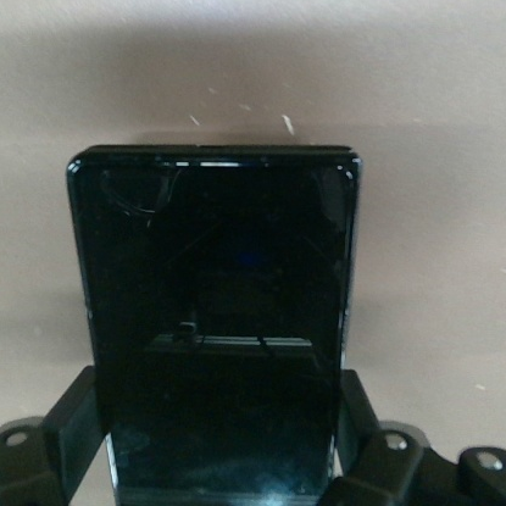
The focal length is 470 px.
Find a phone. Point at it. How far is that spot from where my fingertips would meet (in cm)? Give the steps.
Where the fingertips would meet: at (224, 387), depth: about 16.4 cm
Phone: at (216, 249), depth: about 11.5 cm
Ahead = object depth - fingertip depth = 11.5 - 16.4 = -4.9 cm
Right of the fingertips: about 0.1 cm
Down from the fingertips: about -5.1 cm
Distance = sqrt(ahead^2 + right^2 + down^2) = sqrt((-4.9)^2 + 0.1^2 + (-5.1)^2) = 7.1 cm
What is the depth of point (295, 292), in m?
0.12
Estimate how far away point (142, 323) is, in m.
0.12
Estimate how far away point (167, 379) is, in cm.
12.8
